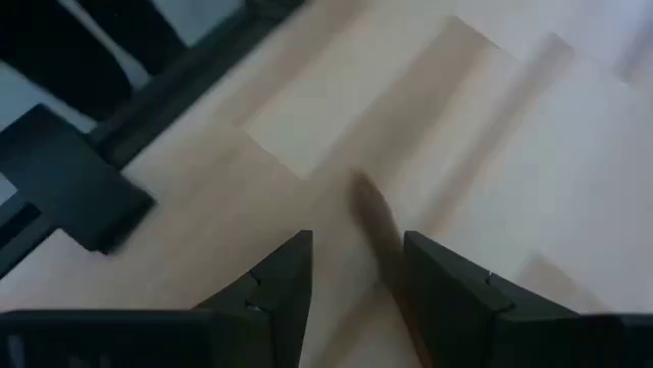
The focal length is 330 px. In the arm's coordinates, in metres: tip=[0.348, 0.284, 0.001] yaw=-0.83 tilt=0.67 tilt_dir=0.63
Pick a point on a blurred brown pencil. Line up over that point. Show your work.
Blurred brown pencil: at (377, 221)
Going straight down, the gripper lands at: (352, 246)
Error right in the image ≈ 0.010 m
Error up in the image ≈ 0.009 m
Image right, in the arm's axes = (cos(yaw), sin(yaw)) = (cos(-0.83), sin(-0.83)) = (0.675, -0.738)
Image up, in the arm's axes = (-sin(yaw), cos(yaw)) = (0.738, 0.675)
Move = error right × image right + error up × image up = 0.010 × (0.675, -0.738) + 0.009 × (0.738, 0.675) = (0.013, -0.001) m
New position = tip + move = (0.348, 0.284) + (0.013, -0.001) = (0.361, 0.283) m
Distance to move = √(0.013² + (-0.001)²) = 0.013 m
Already lined up (within 0.02 m)? 0.013 < 0.02, so yes
